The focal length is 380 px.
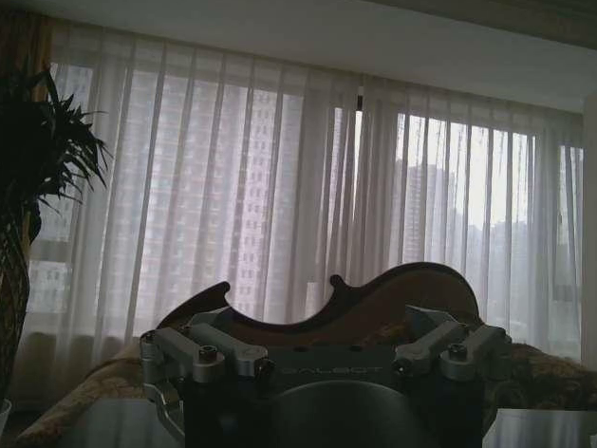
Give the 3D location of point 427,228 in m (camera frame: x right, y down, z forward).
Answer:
(0.927, 0.030, 2.678)

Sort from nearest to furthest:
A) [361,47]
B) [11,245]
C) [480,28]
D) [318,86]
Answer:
[11,245] < [480,28] < [361,47] < [318,86]

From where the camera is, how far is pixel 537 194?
2866 millimetres

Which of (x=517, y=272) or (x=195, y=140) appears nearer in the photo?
(x=195, y=140)

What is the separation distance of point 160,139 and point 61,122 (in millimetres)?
827

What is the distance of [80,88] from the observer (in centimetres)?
232.3

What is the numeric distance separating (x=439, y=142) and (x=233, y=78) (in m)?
1.552

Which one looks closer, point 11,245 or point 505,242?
point 11,245

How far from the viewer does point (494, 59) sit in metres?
2.095

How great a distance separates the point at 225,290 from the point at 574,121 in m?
3.046

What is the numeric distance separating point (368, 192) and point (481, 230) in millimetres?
918

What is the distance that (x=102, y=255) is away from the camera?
7.400 feet

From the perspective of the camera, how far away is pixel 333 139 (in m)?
2.594

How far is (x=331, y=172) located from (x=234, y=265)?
905 mm

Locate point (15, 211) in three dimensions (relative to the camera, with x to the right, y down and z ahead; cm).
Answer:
(-117.2, -5.3, 154.0)

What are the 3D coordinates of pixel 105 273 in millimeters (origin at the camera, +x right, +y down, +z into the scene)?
(-1164, 301, 2250)

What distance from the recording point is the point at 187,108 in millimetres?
2416

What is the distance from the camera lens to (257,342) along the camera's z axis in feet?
5.687

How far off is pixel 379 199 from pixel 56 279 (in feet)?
6.927

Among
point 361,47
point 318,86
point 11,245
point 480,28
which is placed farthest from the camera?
point 318,86

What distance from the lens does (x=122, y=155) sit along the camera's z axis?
2329 millimetres

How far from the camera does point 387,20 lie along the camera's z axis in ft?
5.993

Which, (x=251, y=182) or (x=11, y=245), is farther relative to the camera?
(x=251, y=182)
